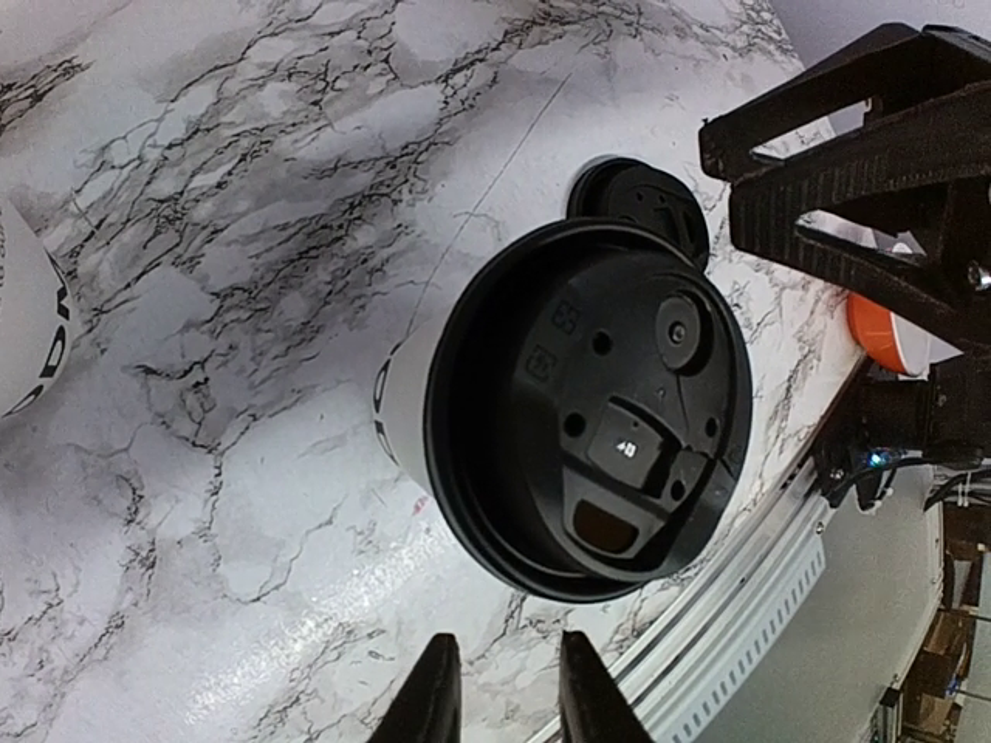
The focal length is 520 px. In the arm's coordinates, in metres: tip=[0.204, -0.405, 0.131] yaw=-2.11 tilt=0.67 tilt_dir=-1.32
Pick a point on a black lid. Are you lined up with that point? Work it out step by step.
Black lid: at (586, 417)
Where the gripper would land, going straight down: (361, 524)
Error right in the image ~ 0.016 m
Error up in the image ~ 0.047 m
Image right, in the arm's axes = (cos(yaw), sin(yaw)) = (cos(-2.11), sin(-2.11)) = (-0.513, -0.858)
Image up, in the arm's axes = (-sin(yaw), cos(yaw)) = (0.858, -0.513)
Move = error right * image right + error up * image up = 0.016 * (-0.513, -0.858) + 0.047 * (0.858, -0.513) = (0.032, -0.038) m
Goal = tip + move = (0.204, -0.405) + (0.032, -0.038) = (0.236, -0.443) m
Distance to move = sqrt(0.032**2 + (-0.038)**2) = 0.050 m
Lined up (within 0.02 m)? 0.050 >= 0.02, so no
